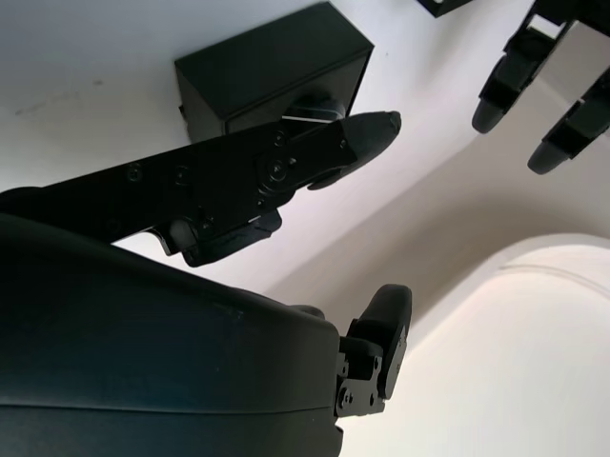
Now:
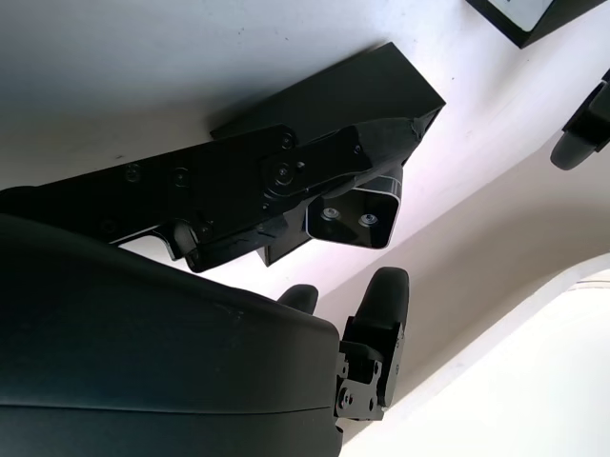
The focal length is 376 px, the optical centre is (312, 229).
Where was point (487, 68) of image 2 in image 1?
[418, 47]
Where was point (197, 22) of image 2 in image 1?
out of view
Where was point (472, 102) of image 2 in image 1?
[407, 79]
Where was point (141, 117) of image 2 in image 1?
[122, 38]
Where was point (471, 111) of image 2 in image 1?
[407, 89]
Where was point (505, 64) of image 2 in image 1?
[434, 46]
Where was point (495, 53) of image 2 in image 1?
[423, 34]
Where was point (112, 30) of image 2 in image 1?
out of view
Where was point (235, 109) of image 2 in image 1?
[201, 46]
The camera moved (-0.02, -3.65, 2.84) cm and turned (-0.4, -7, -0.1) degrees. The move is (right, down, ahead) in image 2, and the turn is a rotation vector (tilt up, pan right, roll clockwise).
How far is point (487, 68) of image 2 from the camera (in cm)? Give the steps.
Match in image 1: (418, 47)
Lens distortion: small
With the camera's turn undone = (418, 47) rotated by (0.4, 7, 0.1) degrees = (470, 36)
Shift in y = 36 - 68 = -32 px
Pixels from centre = 36 - 229 = -193 px
Depth = (focal length * move down - pixels from centre * move ahead) / shift = (376 * (-3.65) - (-193) * 2.84) / (-32) = (-1372.4 - (-548.12)) / (-32) = -824.28 / (-32) = 25.8 cm
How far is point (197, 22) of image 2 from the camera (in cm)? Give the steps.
Match in image 1: out of view, so can't triangulate
Estimated depth ≈ 10.0 cm
